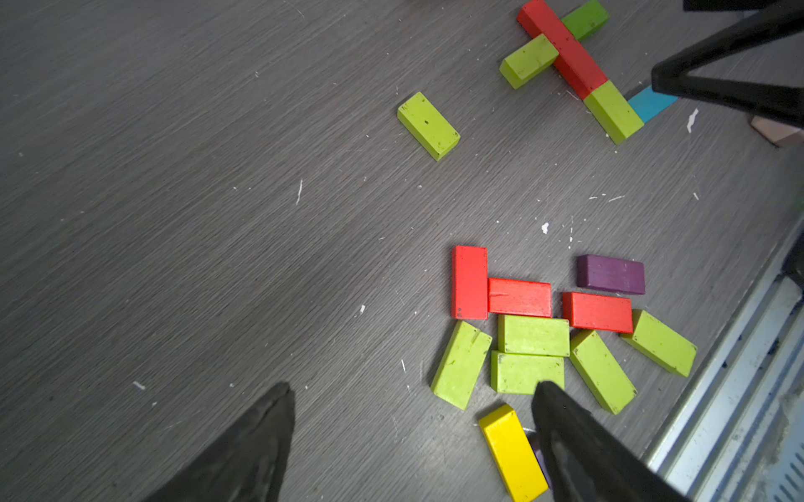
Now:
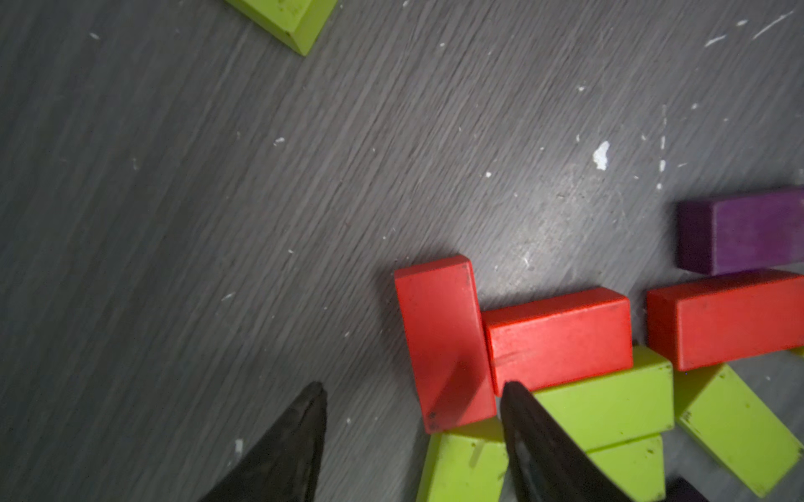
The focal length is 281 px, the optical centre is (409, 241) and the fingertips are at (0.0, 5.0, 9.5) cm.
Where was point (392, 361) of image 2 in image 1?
[442, 289]
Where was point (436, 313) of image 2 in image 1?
[469, 265]
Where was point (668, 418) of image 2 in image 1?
[567, 349]
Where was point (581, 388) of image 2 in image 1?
[527, 320]
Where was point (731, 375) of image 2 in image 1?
[597, 336]
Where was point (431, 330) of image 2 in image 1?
[466, 271]
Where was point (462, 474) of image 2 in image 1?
[467, 345]
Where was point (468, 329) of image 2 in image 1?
[482, 276]
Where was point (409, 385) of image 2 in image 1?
[447, 304]
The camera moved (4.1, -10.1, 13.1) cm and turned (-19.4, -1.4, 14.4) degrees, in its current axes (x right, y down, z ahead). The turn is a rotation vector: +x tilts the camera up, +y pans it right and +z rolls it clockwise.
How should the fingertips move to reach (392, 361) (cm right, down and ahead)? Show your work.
In image 1: (442, 289)
Lens distortion: small
Corrected for the turn = (442, 289) rotated by (19.4, 1.4, -14.4) degrees = (448, 183)
Shift in y = 183 - 361 = -178 px
Pixels from centre = 183 - 241 = -58 px
Depth = (focal length * move down - pixels from centre * move ahead) / shift = (281 * (-10.1) - (-58) * 13.1) / (-178) = (-2838.1 - (-759.8)) / (-178) = -2078.3 / (-178) = 11.7 cm
Right of the camera ~ -0.7 cm
Down from the camera ~ 4.7 cm
Offset = (right, down, depth) - fingertips = (-0.7, 4.7, 11.7) - (0.0, 5.0, 9.5) = (-0.7, -0.3, 2.2) cm
Between the fingers? no
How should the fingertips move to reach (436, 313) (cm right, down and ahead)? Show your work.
In image 1: (469, 265)
Lens distortion: small
Corrected for the turn = (469, 265) rotated by (19.4, 1.4, -14.4) degrees = (471, 151)
Shift in y = 151 - 313 = -162 px
Pixels from centre = 151 - 241 = -90 px
Depth = (focal length * move down - pixels from centre * move ahead) / shift = (281 * (-10.1) - (-90) * 13.1) / (-162) = (-2838.1 - (-1179)) / (-162) = -1659.1 / (-162) = 10.2 cm
Right of the camera = (x - centre x) * depth / focal length = (436 - 409) * 10.2 / 281 = 1.0 cm
Down from the camera = (y - centre y) * depth / focal length = (313 - 241) * 10.2 / 281 = 2.6 cm
Offset = (right, down, depth) - fingertips = (1.0, 2.6, 10.2) - (0.0, 5.0, 9.5) = (1.0, -2.4, 0.7) cm
Between the fingers? no
